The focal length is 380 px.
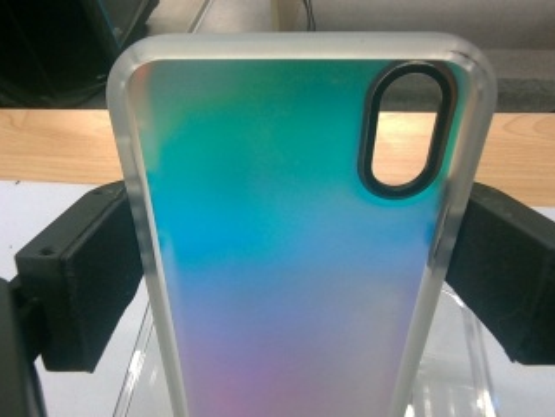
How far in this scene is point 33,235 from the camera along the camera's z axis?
232 millimetres

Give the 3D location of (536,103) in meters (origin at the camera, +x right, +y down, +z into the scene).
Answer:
(0.894, -0.363, 1.331)

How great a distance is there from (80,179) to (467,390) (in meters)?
0.284

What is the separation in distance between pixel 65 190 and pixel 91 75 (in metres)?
1.307

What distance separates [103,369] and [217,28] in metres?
1.776

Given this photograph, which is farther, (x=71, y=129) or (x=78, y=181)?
(x=71, y=129)

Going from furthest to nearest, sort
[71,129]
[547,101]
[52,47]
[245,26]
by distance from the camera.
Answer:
1. [245,26]
2. [547,101]
3. [52,47]
4. [71,129]

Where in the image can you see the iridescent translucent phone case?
(285, 242)

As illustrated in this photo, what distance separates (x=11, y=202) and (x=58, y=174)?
4.9 centimetres

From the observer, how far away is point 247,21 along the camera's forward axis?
170.7 centimetres

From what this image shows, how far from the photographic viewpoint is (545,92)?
136.0 cm

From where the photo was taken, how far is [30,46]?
114.7 centimetres

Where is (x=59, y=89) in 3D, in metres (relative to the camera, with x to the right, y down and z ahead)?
(-0.782, -0.427, 1.314)

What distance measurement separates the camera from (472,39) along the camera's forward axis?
1.593 m

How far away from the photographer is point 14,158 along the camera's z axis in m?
0.308

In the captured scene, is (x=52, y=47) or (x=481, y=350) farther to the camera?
(x=52, y=47)

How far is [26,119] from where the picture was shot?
1.112 feet

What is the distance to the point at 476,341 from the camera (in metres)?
0.177
